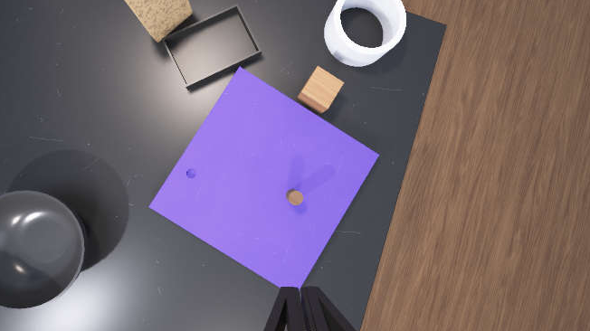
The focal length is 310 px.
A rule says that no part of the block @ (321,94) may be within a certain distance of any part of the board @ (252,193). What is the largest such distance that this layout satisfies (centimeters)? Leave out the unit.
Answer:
0.8
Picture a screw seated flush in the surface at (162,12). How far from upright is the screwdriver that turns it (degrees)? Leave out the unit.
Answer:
90
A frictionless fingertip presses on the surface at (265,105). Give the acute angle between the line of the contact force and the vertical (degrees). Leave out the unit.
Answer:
0
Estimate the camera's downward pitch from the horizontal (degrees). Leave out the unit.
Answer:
81
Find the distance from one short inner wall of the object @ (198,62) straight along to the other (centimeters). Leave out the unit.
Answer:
10.4
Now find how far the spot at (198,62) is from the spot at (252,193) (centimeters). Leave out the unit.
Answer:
18.8
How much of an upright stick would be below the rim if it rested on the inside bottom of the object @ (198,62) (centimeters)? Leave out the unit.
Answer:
1.6
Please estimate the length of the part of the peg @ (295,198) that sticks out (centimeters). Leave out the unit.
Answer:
3.0
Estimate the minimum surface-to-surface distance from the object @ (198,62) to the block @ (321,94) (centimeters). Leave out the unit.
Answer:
7.2
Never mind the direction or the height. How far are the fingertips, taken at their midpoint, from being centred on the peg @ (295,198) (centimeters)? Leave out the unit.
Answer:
4.2
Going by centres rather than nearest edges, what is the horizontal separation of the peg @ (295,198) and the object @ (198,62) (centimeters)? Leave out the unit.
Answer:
22.2
